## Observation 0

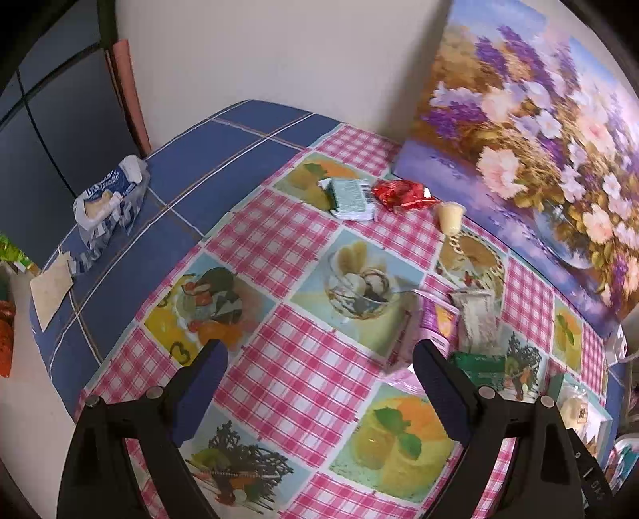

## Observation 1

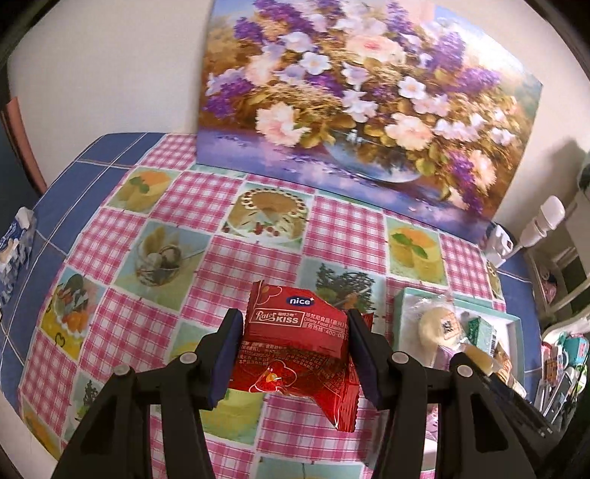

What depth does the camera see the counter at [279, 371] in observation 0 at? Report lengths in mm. 217 millimeters
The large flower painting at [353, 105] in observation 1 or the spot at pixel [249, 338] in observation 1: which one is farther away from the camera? the large flower painting at [353, 105] in observation 1
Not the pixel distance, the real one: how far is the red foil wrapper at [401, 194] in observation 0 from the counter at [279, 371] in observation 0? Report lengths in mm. 250 millimeters
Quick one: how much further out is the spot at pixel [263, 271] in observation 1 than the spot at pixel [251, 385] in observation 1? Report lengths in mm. 193 millimeters
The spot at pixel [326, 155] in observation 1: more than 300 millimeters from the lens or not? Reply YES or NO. YES
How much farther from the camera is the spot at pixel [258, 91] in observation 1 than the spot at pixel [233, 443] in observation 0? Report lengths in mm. 131 millimeters
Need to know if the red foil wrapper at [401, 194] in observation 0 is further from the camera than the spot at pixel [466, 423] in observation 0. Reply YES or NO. YES
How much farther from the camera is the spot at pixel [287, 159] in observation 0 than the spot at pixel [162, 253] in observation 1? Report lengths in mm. 86 millimeters
